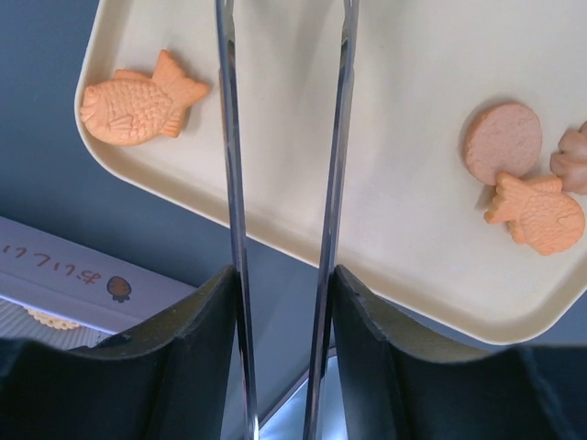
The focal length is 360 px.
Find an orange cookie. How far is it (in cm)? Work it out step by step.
Location: (504, 137)
Edges: (465, 154), (541, 131)
Span in the image = √((541 - 465)² + (154 - 131)²) = 79 px
True span ≈ 4.2 cm
Distance from the camera = focal length × true span / span in the image = 360 × 4.2 / 79 = 19.1 cm
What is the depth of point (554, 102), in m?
0.19
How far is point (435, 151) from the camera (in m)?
0.20
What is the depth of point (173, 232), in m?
0.22
